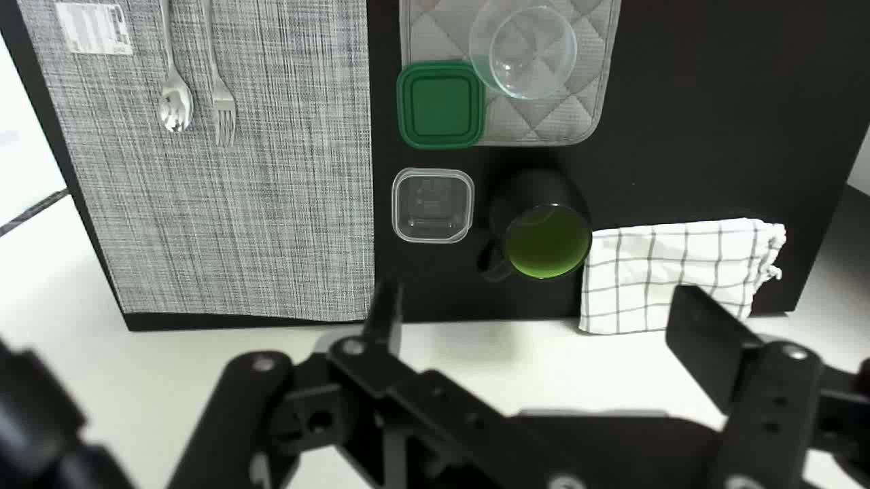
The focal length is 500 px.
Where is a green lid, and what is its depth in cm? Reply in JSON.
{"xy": [440, 106], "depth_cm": 51.3}
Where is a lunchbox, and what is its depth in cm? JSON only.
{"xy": [432, 206], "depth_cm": 57.2}
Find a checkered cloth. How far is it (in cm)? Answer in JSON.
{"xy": [652, 271], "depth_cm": 62.0}
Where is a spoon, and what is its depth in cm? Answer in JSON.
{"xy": [175, 102], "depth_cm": 52.2}
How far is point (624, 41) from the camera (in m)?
0.49
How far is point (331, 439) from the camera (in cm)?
11.6
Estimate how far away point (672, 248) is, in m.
0.60
